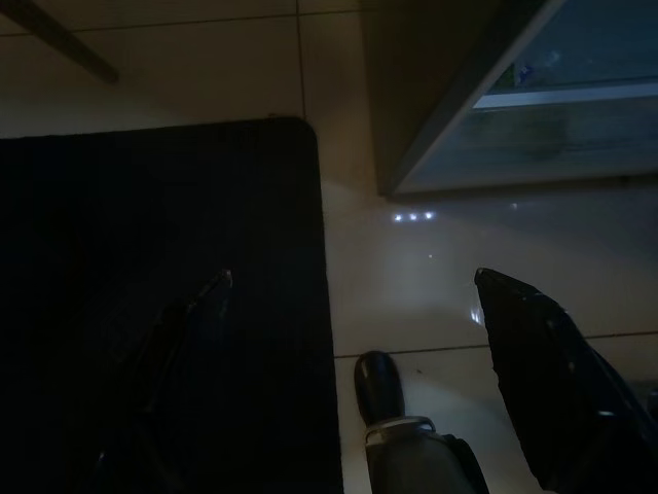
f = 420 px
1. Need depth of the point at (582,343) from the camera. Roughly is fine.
7 cm
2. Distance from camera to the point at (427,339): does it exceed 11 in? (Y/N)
Y
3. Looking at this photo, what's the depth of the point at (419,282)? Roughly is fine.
63 cm
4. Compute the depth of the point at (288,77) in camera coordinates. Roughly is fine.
69 cm
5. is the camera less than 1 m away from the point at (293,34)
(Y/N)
Y
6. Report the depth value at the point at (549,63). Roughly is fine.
41 cm
